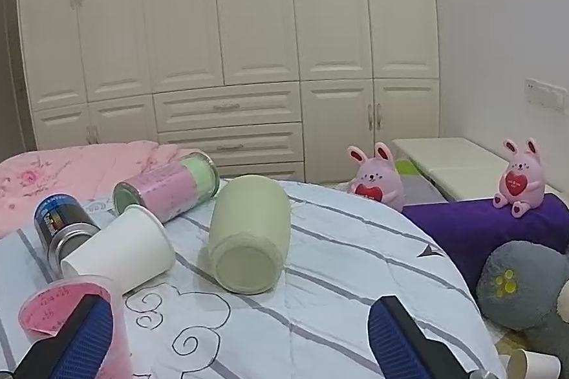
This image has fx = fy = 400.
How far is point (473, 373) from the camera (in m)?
0.071
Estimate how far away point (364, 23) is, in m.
1.857
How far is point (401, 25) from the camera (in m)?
1.837
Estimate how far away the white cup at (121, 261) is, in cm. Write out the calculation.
True size ≈ 5.9 cm
Edges: (98, 232), (140, 285)
Apparent size = √((140 - 98)² + (285 - 232)²) = 68 px
Depth = focal length · true size / apparent size = 400 · 5.9 / 68 = 34.7 cm
